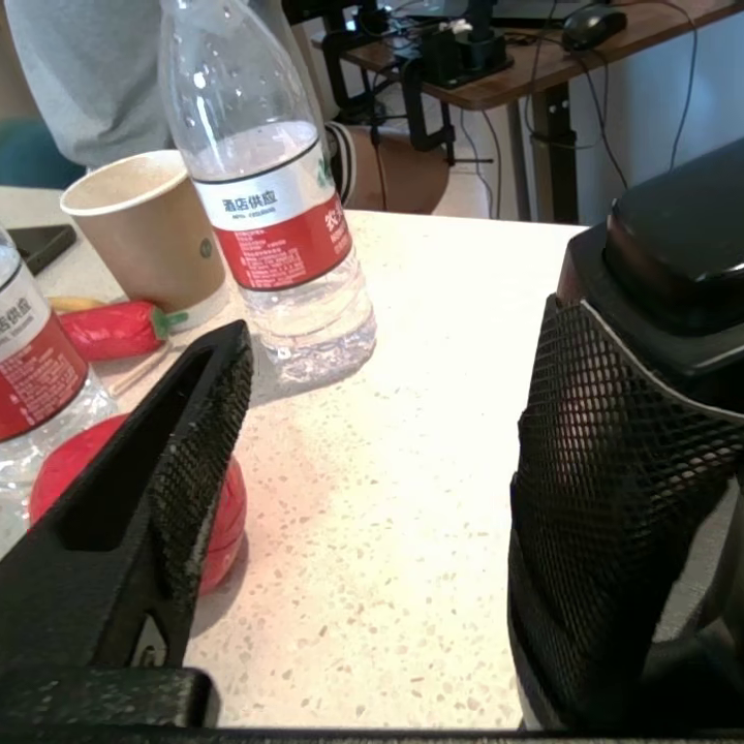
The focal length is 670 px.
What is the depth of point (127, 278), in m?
0.406
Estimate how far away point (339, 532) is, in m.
0.288
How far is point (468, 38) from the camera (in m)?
0.893
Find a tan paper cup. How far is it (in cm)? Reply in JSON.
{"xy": [131, 205], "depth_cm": 37.2}
